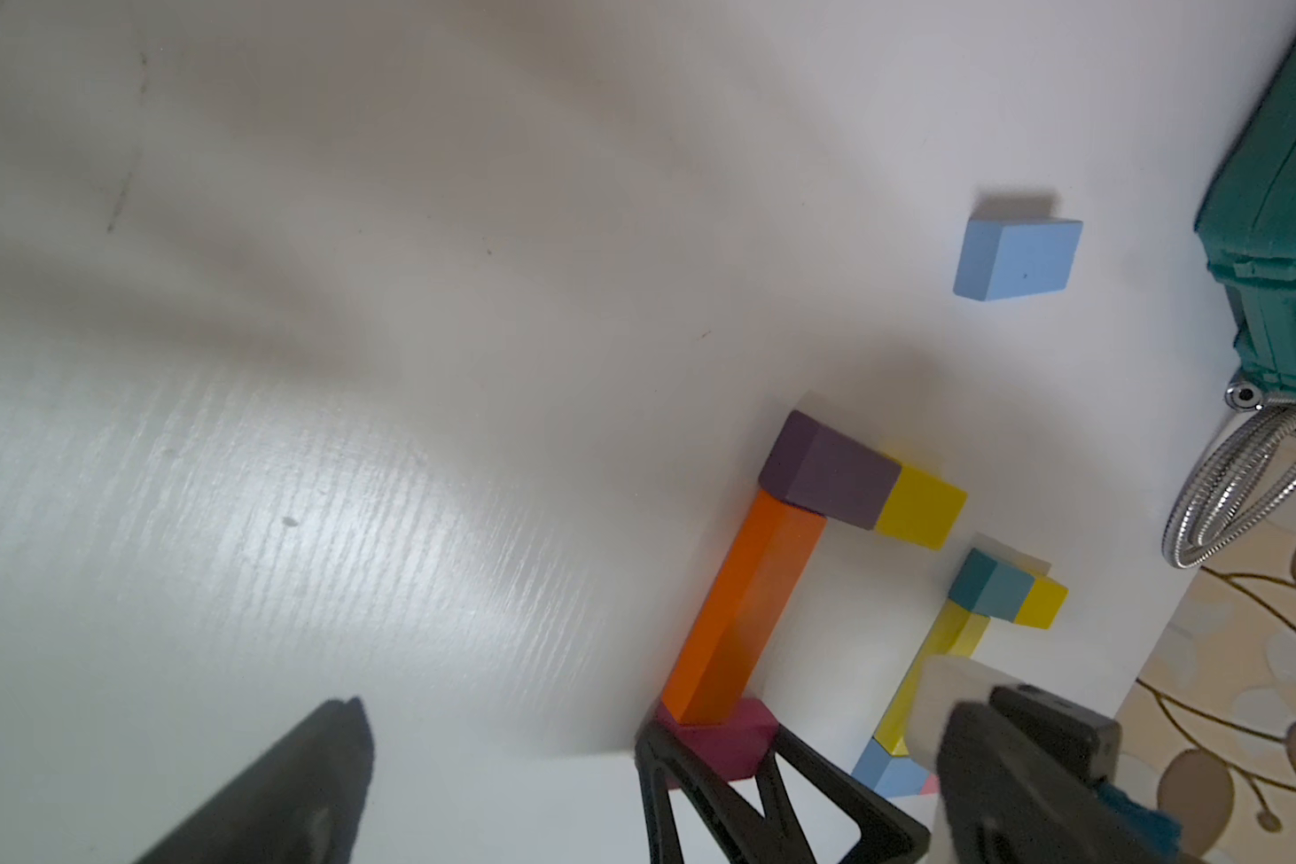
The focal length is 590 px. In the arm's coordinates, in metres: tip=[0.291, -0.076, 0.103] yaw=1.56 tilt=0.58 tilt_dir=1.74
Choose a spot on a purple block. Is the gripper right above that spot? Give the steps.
Purple block: pixel (826, 474)
Going straight down, the gripper lands at: (481, 488)
Offset right in the picture: about 0.121 m
Offset up in the picture: about -0.024 m (measured parallel to the ground, though from here the point appears above the landing spot)
Picture right, in the arm's axes = (cos(yaw), sin(yaw)) = (cos(1.56), sin(1.56)) = (0.011, 1.000)
Picture up, in the arm's axes = (-sin(yaw), cos(yaw)) = (-1.000, 0.011)
Move = offset right * picture right + offset up * picture up = 0.121 * (0.011, 1.000) + (-0.024) * (-1.000, 0.011) = (0.025, 0.121) m
Goal = tip + move = (0.291, -0.076) + (0.025, 0.121) = (0.316, 0.045) m
Length of the move = sqrt(0.025^2 + 0.121^2) = 0.124 m
Lined up (within 0.02 m)? 0.124 >= 0.02, so no
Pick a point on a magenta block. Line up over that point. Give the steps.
Magenta block: pixel (731, 743)
Going straight down, the gripper lands at: (481, 488)
Offset right in the picture: about 0.083 m
Offset up in the picture: about -0.129 m
Picture right, in the arm's axes = (cos(yaw), sin(yaw)) = (cos(1.56), sin(1.56)) = (0.011, 1.000)
Picture up, in the arm's axes = (-sin(yaw), cos(yaw)) = (-1.000, 0.011)
Move = offset right * picture right + offset up * picture up = 0.083 * (0.011, 1.000) + (-0.129) * (-1.000, 0.011) = (0.130, 0.082) m
Goal = tip + move = (0.291, -0.076) + (0.130, 0.082) = (0.421, 0.006) m
Length of the move = sqrt(0.130^2 + 0.082^2) = 0.154 m
Already lined up (within 0.02 m)? 0.154 >= 0.02, so no
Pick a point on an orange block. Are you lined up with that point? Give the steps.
Orange block: pixel (767, 559)
Going straight down, the gripper lands at: (481, 488)
Offset right in the picture: about 0.097 m
Offset up in the picture: about -0.051 m
Picture right, in the arm's axes = (cos(yaw), sin(yaw)) = (cos(1.56), sin(1.56)) = (0.011, 1.000)
Picture up, in the arm's axes = (-sin(yaw), cos(yaw)) = (-1.000, 0.011)
Move = offset right * picture right + offset up * picture up = 0.097 * (0.011, 1.000) + (-0.051) * (-1.000, 0.011) = (0.052, 0.096) m
Goal = tip + move = (0.291, -0.076) + (0.052, 0.096) = (0.343, 0.020) m
Length of the move = sqrt(0.052^2 + 0.096^2) = 0.109 m
Lined up (within 0.02 m)? 0.109 >= 0.02, so no
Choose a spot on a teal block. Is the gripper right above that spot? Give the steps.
Teal block: pixel (991, 585)
Going straight down, the gripper lands at: (481, 488)
Offset right in the picture: about 0.261 m
Offset up in the picture: about -0.128 m
Picture right, in the arm's axes = (cos(yaw), sin(yaw)) = (cos(1.56), sin(1.56)) = (0.011, 1.000)
Picture up, in the arm's axes = (-sin(yaw), cos(yaw)) = (-1.000, 0.011)
Move = offset right * picture right + offset up * picture up = 0.261 * (0.011, 1.000) + (-0.128) * (-1.000, 0.011) = (0.131, 0.260) m
Goal = tip + move = (0.291, -0.076) + (0.131, 0.260) = (0.422, 0.184) m
Length of the move = sqrt(0.131^2 + 0.260^2) = 0.291 m
Lined up (within 0.02 m)? 0.291 >= 0.02, so no
